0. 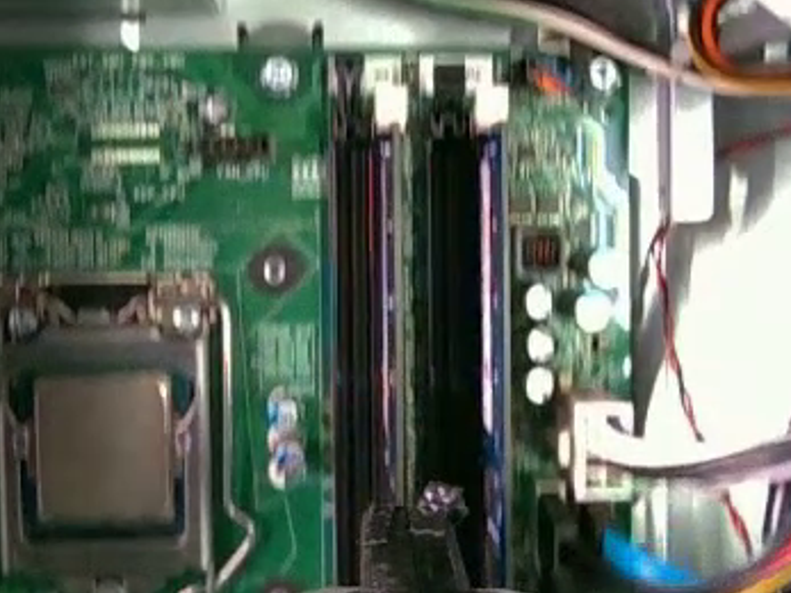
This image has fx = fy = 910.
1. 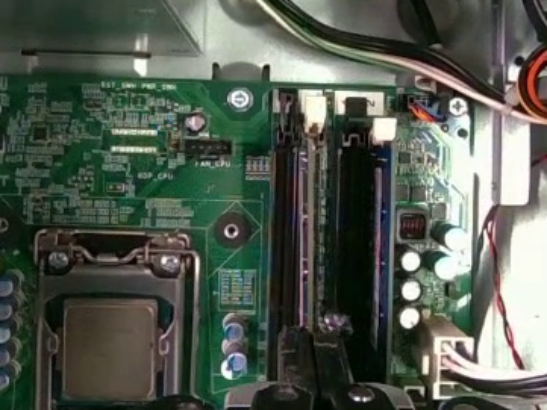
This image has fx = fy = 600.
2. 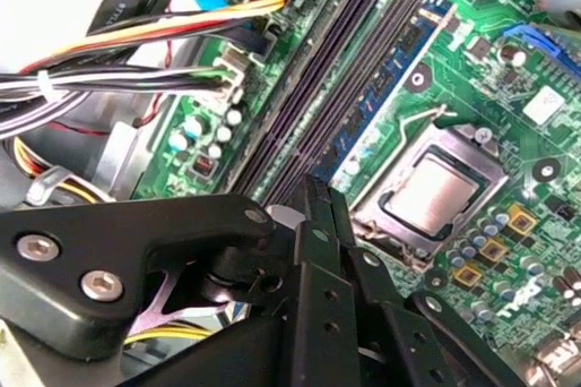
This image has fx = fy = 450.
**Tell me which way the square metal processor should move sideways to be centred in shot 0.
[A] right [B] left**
A

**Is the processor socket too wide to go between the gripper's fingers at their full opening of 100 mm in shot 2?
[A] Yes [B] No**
B

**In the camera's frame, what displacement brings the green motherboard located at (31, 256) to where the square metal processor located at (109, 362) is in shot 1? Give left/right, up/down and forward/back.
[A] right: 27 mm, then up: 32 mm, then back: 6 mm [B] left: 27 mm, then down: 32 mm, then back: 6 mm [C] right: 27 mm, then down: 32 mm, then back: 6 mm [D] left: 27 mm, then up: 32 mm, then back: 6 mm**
C

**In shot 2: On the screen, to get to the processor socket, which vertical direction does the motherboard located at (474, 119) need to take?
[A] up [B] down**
B

